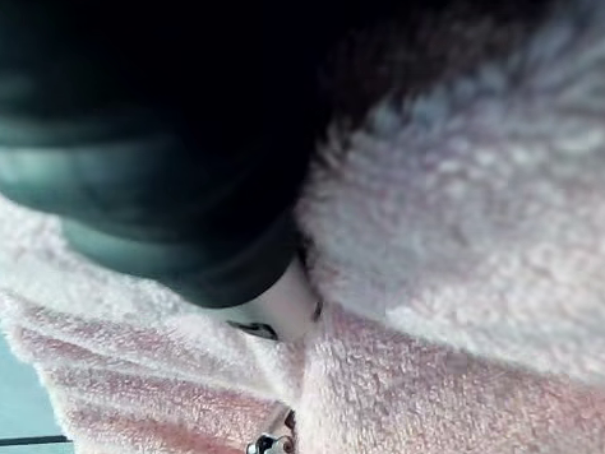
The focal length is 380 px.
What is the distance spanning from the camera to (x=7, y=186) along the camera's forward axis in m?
0.07

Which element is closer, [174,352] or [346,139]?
[346,139]

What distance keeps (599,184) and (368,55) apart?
0.05m

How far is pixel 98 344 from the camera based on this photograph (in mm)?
130

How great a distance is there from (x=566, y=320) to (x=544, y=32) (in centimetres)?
6.1

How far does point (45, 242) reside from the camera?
132 mm

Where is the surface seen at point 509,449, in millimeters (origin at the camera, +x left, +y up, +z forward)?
(-52, -55, 87)

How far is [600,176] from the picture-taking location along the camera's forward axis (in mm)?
68

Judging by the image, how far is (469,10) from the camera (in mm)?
71

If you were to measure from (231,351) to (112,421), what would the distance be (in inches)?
2.67

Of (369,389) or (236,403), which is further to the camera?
(236,403)

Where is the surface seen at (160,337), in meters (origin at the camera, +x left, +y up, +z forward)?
(0.045, -0.035, 0.122)

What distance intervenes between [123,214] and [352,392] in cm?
6.5

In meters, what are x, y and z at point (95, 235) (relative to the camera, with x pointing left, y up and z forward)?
(0.039, -0.002, 0.077)

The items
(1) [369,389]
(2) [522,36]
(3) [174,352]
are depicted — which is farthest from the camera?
(3) [174,352]

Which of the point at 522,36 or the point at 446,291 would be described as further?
the point at 446,291

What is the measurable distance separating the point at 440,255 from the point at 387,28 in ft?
0.16

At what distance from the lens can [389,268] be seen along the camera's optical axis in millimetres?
98

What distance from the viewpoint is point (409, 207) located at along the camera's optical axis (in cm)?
8.6

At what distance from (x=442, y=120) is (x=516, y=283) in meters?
0.04

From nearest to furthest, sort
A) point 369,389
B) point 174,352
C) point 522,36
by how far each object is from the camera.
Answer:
point 522,36, point 369,389, point 174,352

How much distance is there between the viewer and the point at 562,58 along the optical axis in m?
0.07

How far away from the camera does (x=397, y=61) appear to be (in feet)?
0.25
